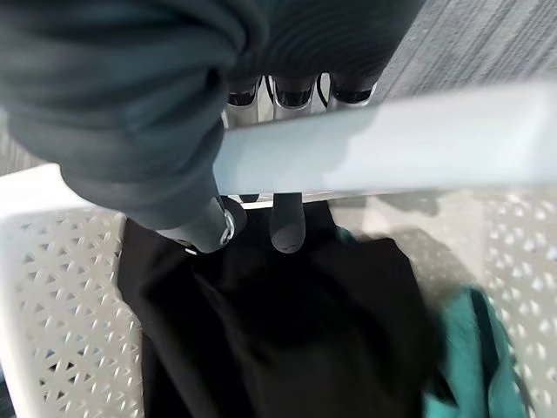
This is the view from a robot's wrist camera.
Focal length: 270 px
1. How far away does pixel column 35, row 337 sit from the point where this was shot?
About 14.4 cm.
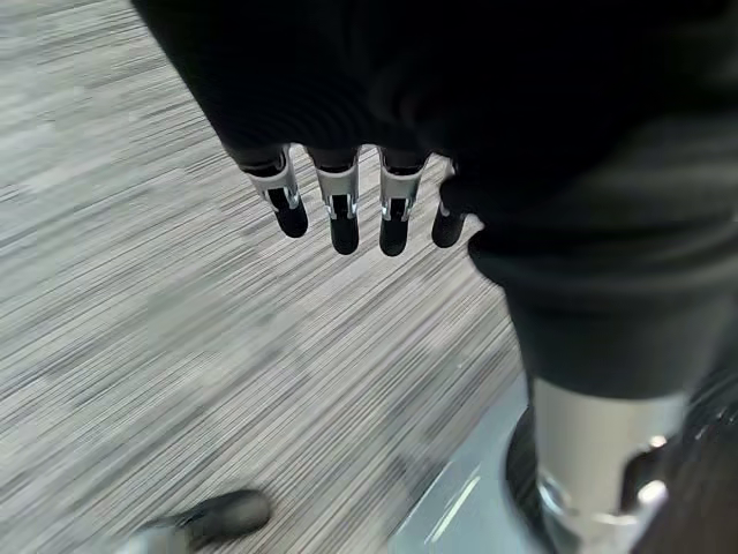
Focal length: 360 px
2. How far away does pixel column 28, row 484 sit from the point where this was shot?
About 46.5 cm.
